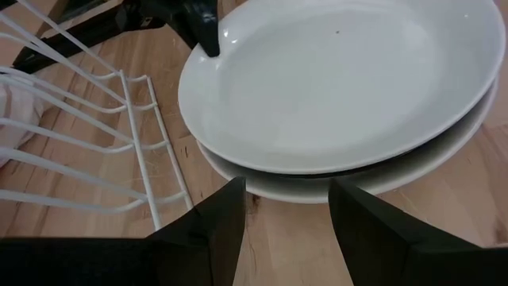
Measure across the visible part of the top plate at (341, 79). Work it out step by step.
True span ~ 21.4 cm
Edges: (178, 87), (488, 87)
Span in pixels = 488 - 178 = 310 px
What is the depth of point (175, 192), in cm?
24.8
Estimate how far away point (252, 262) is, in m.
0.191
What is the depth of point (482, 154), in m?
0.179
